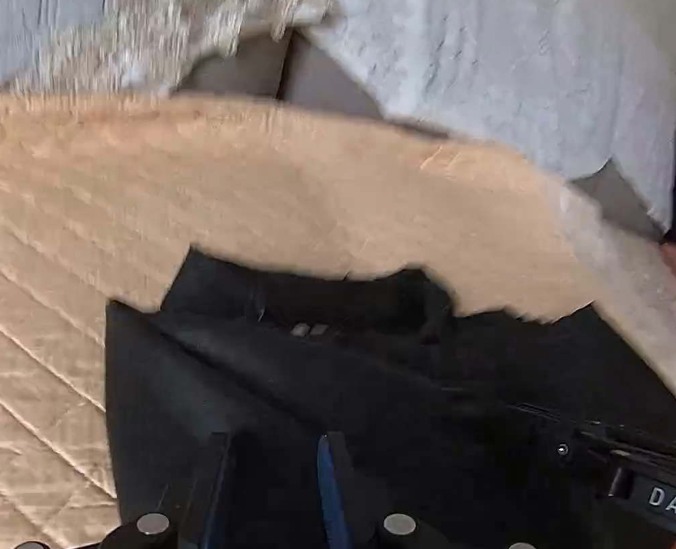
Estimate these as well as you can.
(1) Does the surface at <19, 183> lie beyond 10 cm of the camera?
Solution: yes
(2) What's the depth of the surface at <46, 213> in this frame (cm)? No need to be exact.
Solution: 24 cm
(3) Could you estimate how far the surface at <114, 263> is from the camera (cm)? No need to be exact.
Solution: 23 cm
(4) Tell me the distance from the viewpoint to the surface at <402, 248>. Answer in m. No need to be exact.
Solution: 0.37 m
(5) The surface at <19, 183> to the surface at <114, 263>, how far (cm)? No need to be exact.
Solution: 14 cm
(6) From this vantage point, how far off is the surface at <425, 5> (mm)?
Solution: 447 mm
